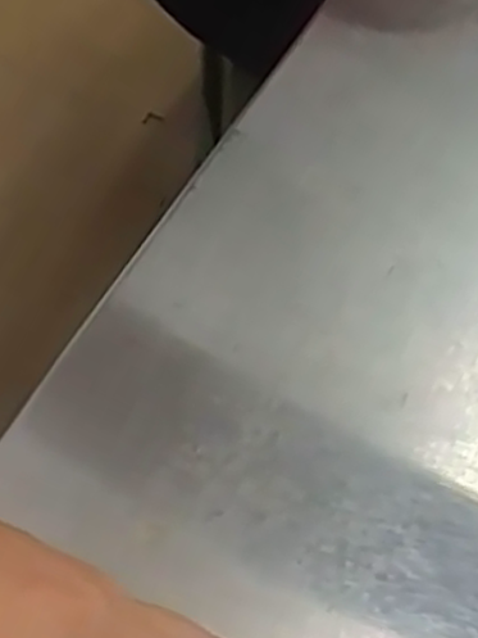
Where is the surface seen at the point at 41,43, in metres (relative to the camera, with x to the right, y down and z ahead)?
(-0.322, -0.453, 1.622)

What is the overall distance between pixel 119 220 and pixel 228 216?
1192mm

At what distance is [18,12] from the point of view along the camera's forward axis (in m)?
1.631

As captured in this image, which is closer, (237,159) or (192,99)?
(237,159)

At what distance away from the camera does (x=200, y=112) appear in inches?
53.25

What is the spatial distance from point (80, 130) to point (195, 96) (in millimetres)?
305

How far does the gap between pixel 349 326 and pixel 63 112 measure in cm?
136.2

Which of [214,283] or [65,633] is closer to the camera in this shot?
[65,633]

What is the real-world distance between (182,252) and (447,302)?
10.1 cm

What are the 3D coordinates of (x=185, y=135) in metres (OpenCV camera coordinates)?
(-0.075, -0.263, 1.383)

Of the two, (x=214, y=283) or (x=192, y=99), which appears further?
(x=192, y=99)

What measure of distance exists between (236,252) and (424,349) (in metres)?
0.078

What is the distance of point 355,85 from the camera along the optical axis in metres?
0.399

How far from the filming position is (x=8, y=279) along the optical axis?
1.689 meters

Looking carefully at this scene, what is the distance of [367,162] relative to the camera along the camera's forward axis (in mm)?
367

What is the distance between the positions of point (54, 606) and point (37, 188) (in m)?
1.525

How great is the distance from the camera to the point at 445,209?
1.141 feet

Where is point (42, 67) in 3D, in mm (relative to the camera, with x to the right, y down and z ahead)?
(-322, -415, 1625)

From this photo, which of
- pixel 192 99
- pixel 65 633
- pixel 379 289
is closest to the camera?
pixel 65 633

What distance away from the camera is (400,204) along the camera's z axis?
34.9 centimetres

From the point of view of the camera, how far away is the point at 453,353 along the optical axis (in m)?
0.318

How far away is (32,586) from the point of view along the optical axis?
190mm

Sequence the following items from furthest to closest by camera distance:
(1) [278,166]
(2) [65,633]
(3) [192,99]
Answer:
(3) [192,99] > (1) [278,166] > (2) [65,633]
